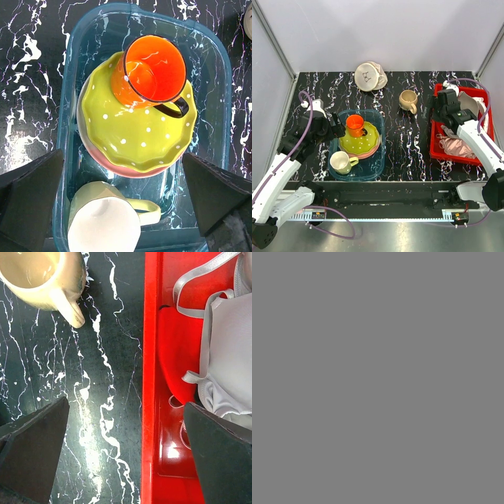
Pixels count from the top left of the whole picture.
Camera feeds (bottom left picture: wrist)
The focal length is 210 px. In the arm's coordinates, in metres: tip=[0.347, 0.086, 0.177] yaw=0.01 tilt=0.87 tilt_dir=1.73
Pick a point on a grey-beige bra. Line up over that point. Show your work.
Grey-beige bra: at (250, 351)
Where the gripper would land: (143, 391)
Gap right in the image ≈ 0.118 m
Gap up in the image ≈ 0.047 m
Image right, in the arm's axes = (cos(yaw), sin(yaw)) = (cos(0.01), sin(0.01)) = (1.000, 0.010)
Image up, in the arm's axes = (-sin(yaw), cos(yaw)) = (-0.010, 1.000)
Move = gap right · image right + gap up · image up = 0.118 · (1.000, 0.010) + 0.047 · (-0.010, 1.000) = (0.118, 0.048) m
New position = tip + move = (0.347, 0.086) + (0.118, 0.048) = (0.465, 0.134) m
Distance to move = √(0.118² + 0.048²) = 0.127 m
Lined up to begin with (within 0.02 m)? 0.127 ≥ 0.02, so no
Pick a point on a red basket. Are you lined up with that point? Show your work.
Red basket: at (151, 357)
Where the gripper would land: (143, 391)
Gap right in the image ≈ 0.016 m
Gap up in the image ≈ 0.044 m
Image right, in the arm's axes = (cos(yaw), sin(yaw)) = (cos(0.01), sin(0.01)) = (1.000, 0.010)
Image up, in the arm's axes = (-sin(yaw), cos(yaw)) = (-0.010, 1.000)
Move = gap right · image right + gap up · image up = 0.016 · (1.000, 0.010) + 0.044 · (-0.010, 1.000) = (0.016, 0.044) m
New position = tip + move = (0.347, 0.086) + (0.016, 0.044) = (0.363, 0.130) m
Distance to move = √(0.016² + 0.044²) = 0.047 m
Lined up (within 0.02 m)? 0.047 ≥ 0.02, so no
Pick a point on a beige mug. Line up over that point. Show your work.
Beige mug: at (42, 275)
Where the gripper would land: (143, 391)
Gap right in the image ≈ -0.143 m
Gap up in the image ≈ 0.171 m
Image right, in the arm's axes = (cos(yaw), sin(yaw)) = (cos(0.01), sin(0.01)) = (1.000, 0.010)
Image up, in the arm's axes = (-sin(yaw), cos(yaw)) = (-0.010, 1.000)
Move = gap right · image right + gap up · image up = -0.143 · (1.000, 0.010) + 0.171 · (-0.010, 1.000) = (-0.145, 0.170) m
New position = tip + move = (0.347, 0.086) + (-0.145, 0.170) = (0.202, 0.256) m
Distance to move = √((-0.145)² + 0.170²) = 0.223 m
Lined up to begin with (within 0.02 m)? 0.223 ≥ 0.02, so no
